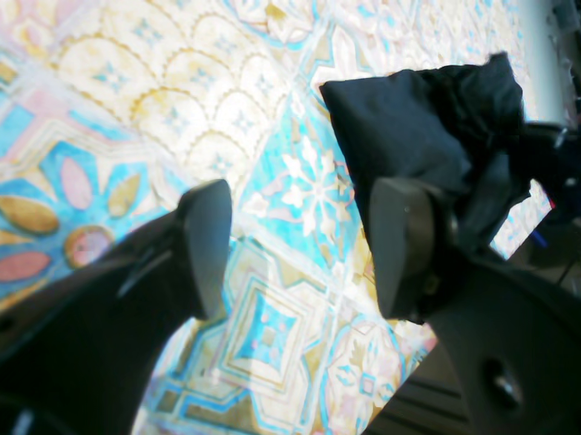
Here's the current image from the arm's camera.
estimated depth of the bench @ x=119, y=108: 0.137 meters
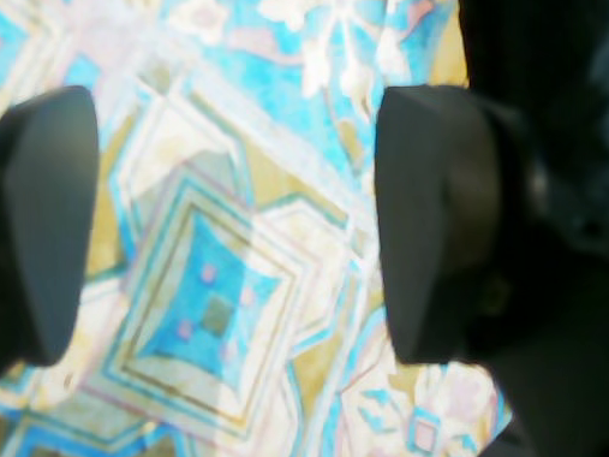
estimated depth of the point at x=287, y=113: 0.162 meters
